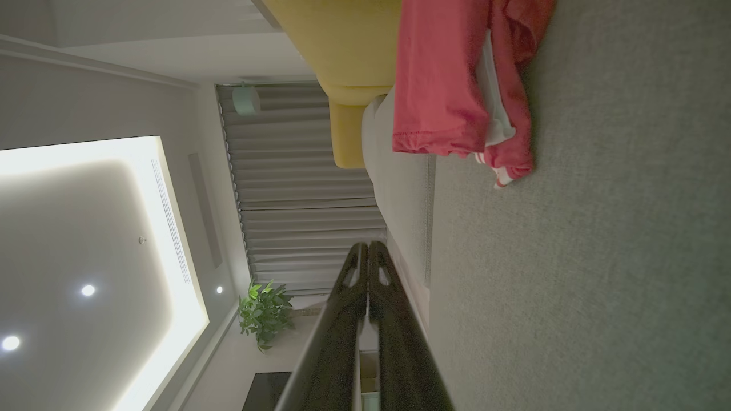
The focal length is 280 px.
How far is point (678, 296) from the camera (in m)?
0.096
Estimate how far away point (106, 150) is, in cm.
207.5
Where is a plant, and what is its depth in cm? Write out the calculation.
Location: (265, 307)
Edges: (239, 320), (289, 313)
Size in the image = sqrt((289 - 239)**2 + (320 - 313)**2) = 50 px
Real size ~ 59.3 cm
Depth = focal length * real size / size in the image = 280 * 59.3 / 50 = 332.1 cm
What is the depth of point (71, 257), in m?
1.810
